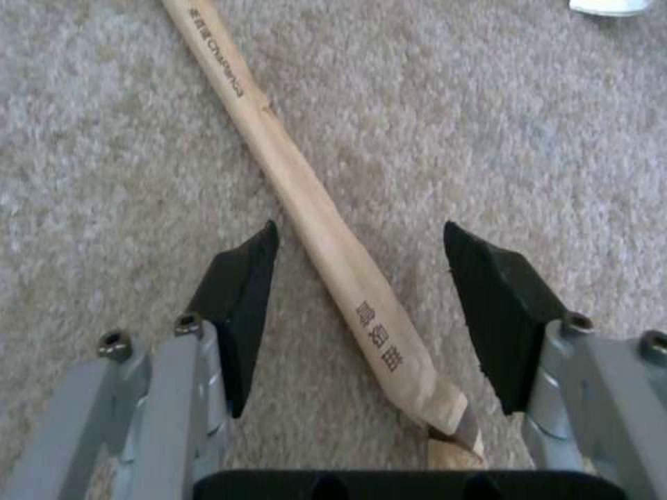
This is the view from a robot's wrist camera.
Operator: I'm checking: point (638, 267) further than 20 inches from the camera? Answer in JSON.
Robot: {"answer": false}
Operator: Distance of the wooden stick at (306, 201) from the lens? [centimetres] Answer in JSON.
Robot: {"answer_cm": 12.8}
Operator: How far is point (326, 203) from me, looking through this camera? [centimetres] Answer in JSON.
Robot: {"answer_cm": 13.0}
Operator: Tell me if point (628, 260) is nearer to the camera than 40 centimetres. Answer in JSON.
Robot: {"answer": true}
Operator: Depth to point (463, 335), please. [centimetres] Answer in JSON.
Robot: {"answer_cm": 14.0}
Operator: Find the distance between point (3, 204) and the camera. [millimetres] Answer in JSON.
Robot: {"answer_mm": 113}
